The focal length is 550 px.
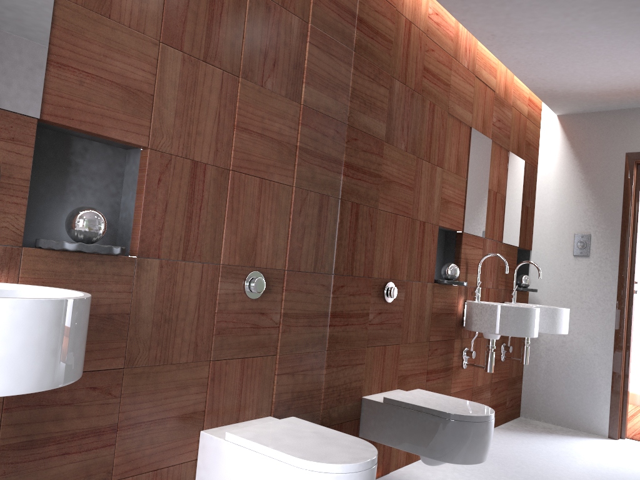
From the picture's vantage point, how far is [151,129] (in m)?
1.62

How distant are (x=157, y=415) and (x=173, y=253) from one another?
0.49m

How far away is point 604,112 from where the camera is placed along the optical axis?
1721 mm

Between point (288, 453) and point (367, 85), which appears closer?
point (288, 453)

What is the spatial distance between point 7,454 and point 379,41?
6.30ft

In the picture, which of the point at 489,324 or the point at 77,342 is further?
the point at 489,324

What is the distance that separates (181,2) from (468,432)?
1672 millimetres

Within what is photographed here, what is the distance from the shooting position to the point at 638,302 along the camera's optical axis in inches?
63.4

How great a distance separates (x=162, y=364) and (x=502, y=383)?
1.09 meters

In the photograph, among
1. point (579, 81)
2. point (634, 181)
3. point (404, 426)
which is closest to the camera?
point (634, 181)

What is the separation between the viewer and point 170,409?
1.71 meters

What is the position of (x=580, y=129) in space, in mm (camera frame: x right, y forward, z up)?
(826, 1759, 350)

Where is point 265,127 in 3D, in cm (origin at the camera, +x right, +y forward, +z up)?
(-19, 197, 40)

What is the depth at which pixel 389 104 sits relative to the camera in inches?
87.5

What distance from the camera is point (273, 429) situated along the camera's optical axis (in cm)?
180

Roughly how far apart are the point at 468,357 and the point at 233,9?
1422mm

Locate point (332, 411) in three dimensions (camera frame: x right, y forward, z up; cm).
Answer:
(5, 224, -69)

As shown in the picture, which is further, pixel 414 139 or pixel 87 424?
pixel 414 139

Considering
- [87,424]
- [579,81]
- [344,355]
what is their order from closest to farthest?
[87,424]
[579,81]
[344,355]

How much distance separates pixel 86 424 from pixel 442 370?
3.82ft

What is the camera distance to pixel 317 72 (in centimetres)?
218

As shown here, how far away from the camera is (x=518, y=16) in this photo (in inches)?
75.8

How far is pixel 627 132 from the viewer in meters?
1.67
